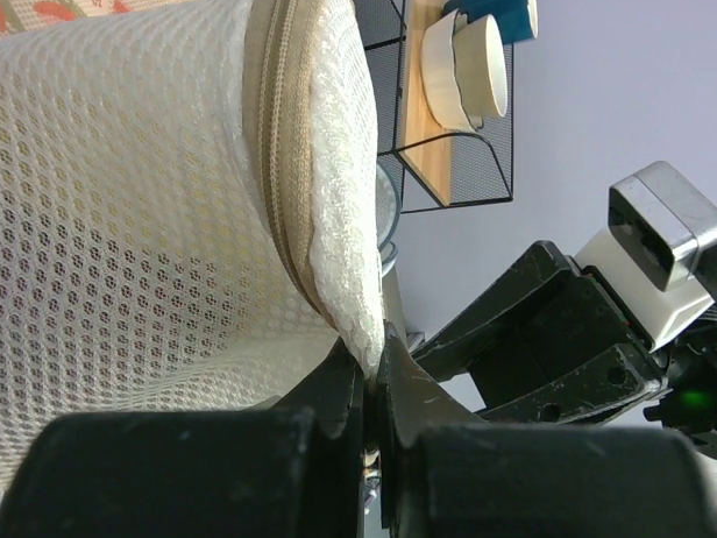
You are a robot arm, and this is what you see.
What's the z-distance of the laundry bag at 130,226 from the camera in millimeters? 152 millimetres, roughly.
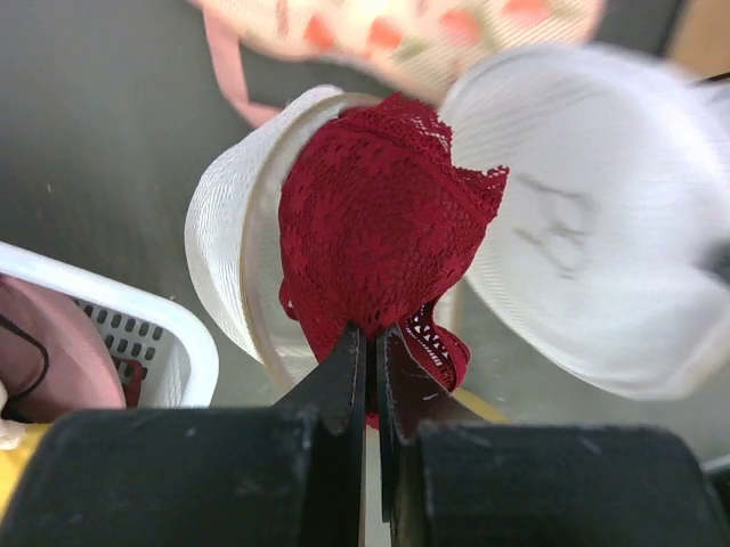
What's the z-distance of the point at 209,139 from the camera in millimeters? 310 millimetres, roughly.
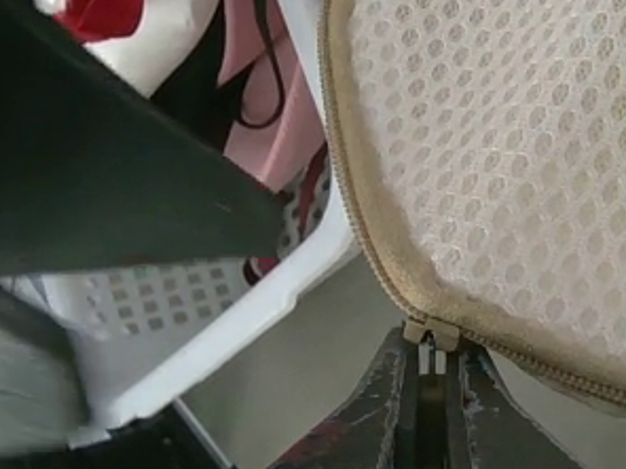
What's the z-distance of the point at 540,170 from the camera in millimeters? 122 millimetres, roughly.
